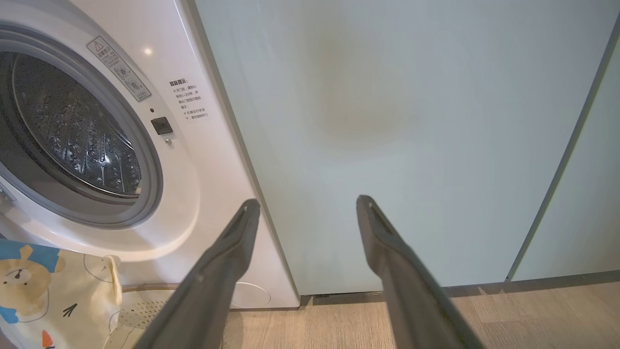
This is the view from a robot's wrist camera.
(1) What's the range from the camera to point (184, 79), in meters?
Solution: 0.261 m
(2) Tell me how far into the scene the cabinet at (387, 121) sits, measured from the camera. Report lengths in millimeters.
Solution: 280 mm
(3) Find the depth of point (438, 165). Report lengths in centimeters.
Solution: 31.2 cm
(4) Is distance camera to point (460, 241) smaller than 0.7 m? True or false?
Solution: True
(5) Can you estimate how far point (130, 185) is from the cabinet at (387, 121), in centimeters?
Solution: 44.9 cm
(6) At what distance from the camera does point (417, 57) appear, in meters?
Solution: 0.241 m
